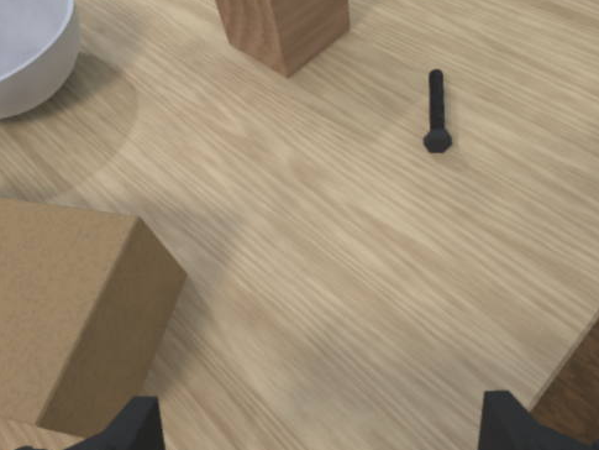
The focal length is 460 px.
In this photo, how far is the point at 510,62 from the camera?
26.3cm

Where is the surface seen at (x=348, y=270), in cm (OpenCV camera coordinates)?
(2.3, 2.1, 20.8)

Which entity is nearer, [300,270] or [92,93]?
[300,270]

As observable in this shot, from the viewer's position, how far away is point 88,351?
0.520ft

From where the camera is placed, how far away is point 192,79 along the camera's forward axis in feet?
0.978

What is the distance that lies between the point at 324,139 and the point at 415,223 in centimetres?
7.3

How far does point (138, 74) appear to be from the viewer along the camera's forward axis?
1.014ft

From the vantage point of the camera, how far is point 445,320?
18.7cm

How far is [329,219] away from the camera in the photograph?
0.737ft

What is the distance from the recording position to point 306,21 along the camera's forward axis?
0.880 feet

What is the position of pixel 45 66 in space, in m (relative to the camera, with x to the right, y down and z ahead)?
(-0.141, -0.088, 0.270)

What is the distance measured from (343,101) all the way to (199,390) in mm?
173

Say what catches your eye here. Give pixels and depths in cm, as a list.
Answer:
- box [19, 305]: 16.4 cm
- bolt [437, 132]: 22.7 cm

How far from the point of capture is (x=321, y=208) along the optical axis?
0.229 m

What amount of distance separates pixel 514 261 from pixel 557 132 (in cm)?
8.1

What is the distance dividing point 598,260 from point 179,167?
0.696 feet

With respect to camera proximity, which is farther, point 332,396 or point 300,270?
point 300,270
